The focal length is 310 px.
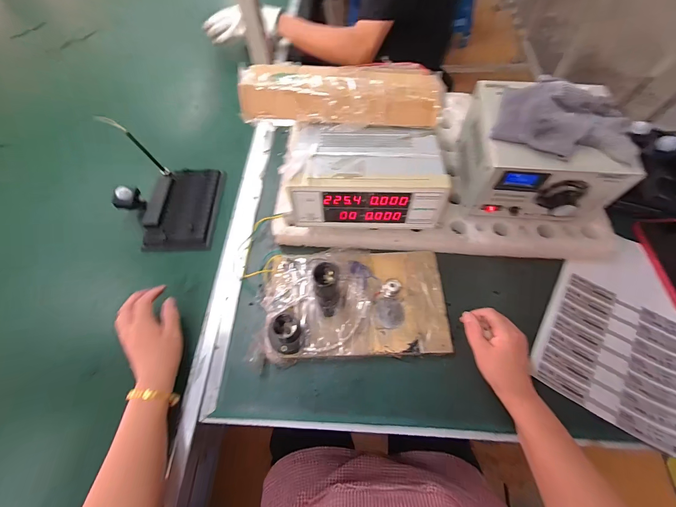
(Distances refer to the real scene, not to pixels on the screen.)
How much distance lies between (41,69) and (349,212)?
169.5 centimetres

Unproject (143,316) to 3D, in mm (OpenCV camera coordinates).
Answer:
(-282, 91, 453)

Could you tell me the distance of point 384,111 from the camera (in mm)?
453

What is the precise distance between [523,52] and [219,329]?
2155mm

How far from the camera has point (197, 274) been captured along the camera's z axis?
1.828 ft

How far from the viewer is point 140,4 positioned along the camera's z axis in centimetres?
161.5

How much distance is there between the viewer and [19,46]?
4.095ft

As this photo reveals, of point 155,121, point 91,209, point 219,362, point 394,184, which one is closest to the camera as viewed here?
point 394,184

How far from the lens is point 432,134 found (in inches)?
17.96

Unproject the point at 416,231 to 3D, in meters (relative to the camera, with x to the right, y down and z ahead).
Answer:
(0.128, -0.036, 0.509)

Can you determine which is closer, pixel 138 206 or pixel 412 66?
pixel 412 66

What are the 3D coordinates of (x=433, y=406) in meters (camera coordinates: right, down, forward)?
(0.137, 0.218, 0.446)

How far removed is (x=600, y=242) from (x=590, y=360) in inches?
7.32

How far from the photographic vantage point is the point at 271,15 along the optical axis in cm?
77.7

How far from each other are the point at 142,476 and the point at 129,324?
0.191 meters

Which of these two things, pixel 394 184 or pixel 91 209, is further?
pixel 91 209

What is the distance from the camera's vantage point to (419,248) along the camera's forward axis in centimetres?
51.7

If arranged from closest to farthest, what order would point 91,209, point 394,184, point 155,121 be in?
point 394,184, point 91,209, point 155,121

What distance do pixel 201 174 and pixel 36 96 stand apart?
1.323 metres

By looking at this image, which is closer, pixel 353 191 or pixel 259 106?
pixel 353 191

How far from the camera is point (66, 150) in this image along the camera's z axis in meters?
1.163

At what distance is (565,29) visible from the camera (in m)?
1.874

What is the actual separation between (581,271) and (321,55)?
75.7cm
